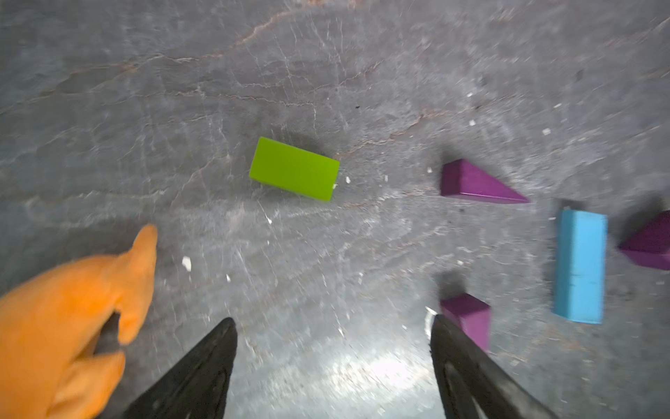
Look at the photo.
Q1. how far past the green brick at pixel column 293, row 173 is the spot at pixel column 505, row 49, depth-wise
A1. Roughly 0.050 m

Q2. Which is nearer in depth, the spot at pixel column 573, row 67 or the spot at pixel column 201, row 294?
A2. The spot at pixel column 201, row 294

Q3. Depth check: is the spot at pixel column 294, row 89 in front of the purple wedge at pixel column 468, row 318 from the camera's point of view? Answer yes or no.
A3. No

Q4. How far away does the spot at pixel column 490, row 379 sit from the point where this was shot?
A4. Roughly 0.061 m

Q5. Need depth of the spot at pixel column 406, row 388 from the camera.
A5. Roughly 0.191 m

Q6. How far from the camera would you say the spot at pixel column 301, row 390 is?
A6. Roughly 0.184 m

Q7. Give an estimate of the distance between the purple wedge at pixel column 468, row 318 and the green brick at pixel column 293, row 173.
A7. Roughly 0.158 m

